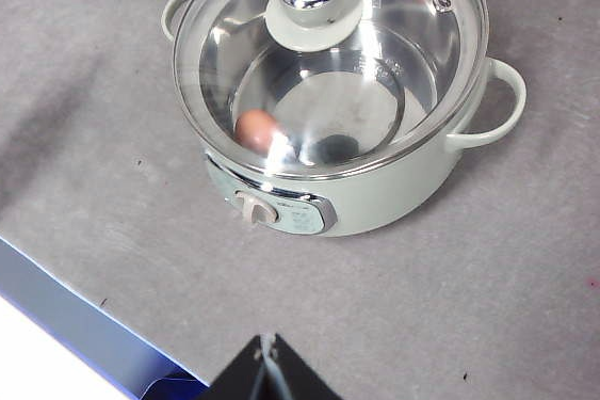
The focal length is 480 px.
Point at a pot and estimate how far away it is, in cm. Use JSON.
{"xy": [376, 192], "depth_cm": 36.4}
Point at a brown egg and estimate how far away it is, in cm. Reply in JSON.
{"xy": [257, 128], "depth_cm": 46.4}
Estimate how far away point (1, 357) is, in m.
0.503
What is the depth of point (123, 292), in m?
0.490
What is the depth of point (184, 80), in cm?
39.3
